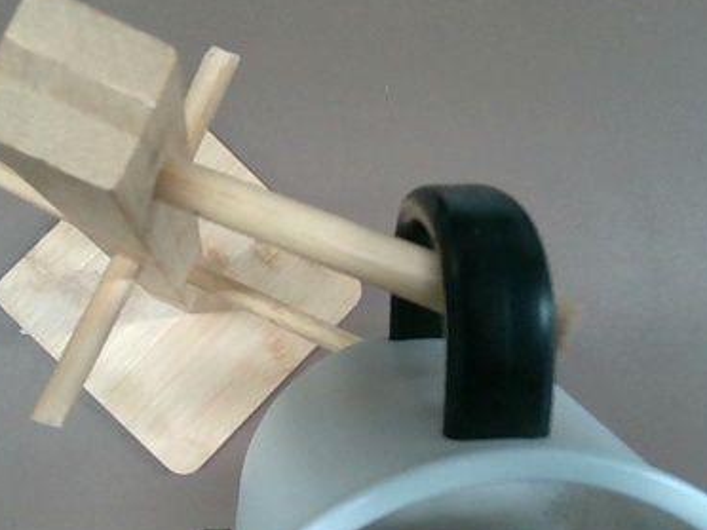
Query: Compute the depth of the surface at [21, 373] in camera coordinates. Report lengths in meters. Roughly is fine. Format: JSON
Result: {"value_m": 0.42}
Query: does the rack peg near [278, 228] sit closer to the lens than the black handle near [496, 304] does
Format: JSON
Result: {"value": false}
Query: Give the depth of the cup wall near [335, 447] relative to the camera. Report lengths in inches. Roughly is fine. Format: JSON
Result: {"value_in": 5}
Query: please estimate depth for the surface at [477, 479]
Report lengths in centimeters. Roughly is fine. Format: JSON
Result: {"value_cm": 10}
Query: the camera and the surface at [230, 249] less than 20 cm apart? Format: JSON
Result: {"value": false}
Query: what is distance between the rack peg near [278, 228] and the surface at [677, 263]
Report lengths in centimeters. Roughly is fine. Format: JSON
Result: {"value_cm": 43}
